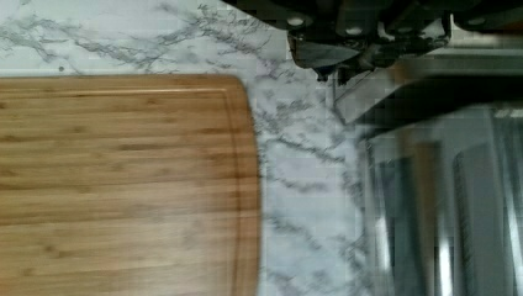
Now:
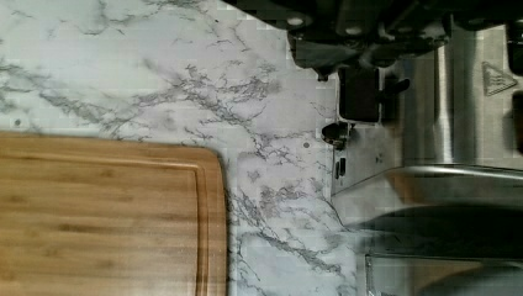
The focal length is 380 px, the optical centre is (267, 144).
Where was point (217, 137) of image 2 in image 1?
[235, 65]
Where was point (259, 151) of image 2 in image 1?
[271, 73]
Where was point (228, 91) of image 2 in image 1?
[238, 25]
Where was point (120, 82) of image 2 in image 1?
[144, 25]
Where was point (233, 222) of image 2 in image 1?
[257, 133]
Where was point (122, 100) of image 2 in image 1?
[149, 41]
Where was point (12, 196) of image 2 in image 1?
[75, 127]
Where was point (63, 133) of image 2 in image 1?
[104, 73]
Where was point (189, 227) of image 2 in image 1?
[224, 138]
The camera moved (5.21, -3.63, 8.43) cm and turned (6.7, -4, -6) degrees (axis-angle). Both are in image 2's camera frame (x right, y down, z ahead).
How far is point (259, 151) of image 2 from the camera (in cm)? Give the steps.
Match in image 1: (271, 73)
Lens distortion: small
With the camera's turn undone = (271, 73) rotated by (-6.7, 4, 6) degrees = (302, 120)
Disparity in x = 302 - 259 = 43 px
Pixels from centre = 302 - 267 = 35 px
Depth = (focal length * move right - pixels from centre * move ahead) / disparity = (380 * 5.21 - 35 * 8.43) / 43 = (1979.8 - 295.05) / 43 = 1684.75 / 43 = 39.2 cm
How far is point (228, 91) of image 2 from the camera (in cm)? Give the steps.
Match in image 1: (238, 25)
Lens distortion: small
With the camera's turn undone = (238, 25) rotated by (-6.7, 4, 6) degrees = (275, 71)
Disparity in x = 275 - 228 = 47 px
Pixels from centre = 275 - 267 = 8 px
Depth = (focal length * move right - pixels from centre * move ahead) / disparity = (380 * 5.21 - 8 * 8.43) / 47 = (1979.8 - 67.44) / 47 = 1912.36 / 47 = 40.7 cm
